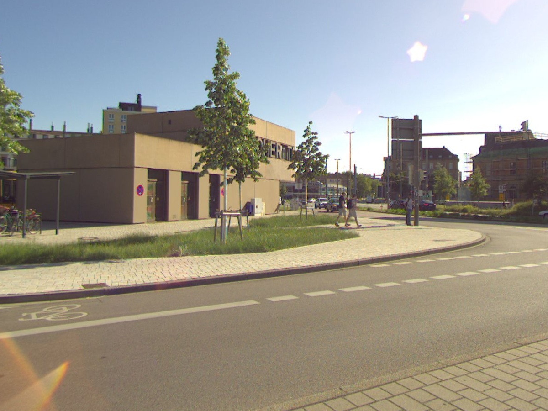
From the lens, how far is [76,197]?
24.9 metres

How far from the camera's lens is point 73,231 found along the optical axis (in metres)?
18.6

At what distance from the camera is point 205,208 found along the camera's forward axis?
96.5ft

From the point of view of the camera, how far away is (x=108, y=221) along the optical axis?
74.6 feet

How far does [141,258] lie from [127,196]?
44.9ft

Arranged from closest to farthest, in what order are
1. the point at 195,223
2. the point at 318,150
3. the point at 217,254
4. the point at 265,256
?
the point at 265,256, the point at 217,254, the point at 195,223, the point at 318,150

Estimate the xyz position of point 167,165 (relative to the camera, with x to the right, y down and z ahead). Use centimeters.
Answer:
(-614, -224, 2579)

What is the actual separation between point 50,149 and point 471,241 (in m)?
22.5

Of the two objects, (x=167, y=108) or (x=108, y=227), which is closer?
(x=108, y=227)

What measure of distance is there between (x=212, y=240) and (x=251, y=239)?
1086 mm

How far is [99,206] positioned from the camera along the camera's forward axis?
2410cm

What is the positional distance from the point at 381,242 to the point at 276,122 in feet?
89.0

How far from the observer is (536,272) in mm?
8365

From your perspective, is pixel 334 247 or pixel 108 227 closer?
pixel 334 247

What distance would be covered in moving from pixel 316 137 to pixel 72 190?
1413 centimetres

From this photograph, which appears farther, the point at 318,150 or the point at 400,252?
the point at 318,150

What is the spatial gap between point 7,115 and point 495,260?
1251cm

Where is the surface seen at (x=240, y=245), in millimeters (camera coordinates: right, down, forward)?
(-908, 1035, 12246)

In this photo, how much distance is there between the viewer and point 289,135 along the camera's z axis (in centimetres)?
4206

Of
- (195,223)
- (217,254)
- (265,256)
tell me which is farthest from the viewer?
(195,223)

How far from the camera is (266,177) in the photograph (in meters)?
37.9

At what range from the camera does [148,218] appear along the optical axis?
80.2 ft

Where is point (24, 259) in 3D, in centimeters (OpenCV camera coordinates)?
(-584, 121, 1063)
